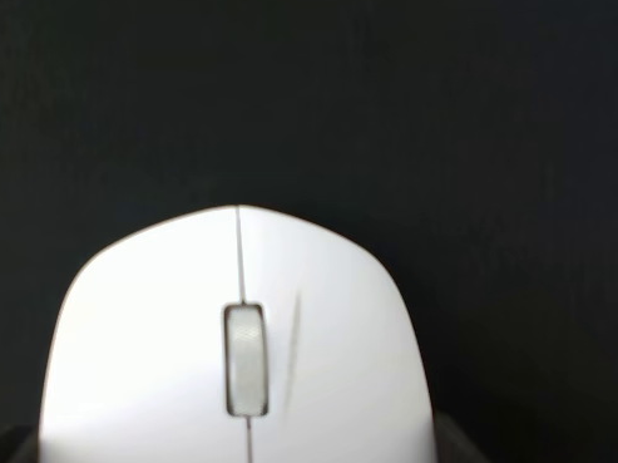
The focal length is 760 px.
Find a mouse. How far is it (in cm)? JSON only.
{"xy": [237, 403], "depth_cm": 10.2}
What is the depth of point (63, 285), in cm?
13.8
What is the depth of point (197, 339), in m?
0.10
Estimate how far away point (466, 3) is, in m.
0.13
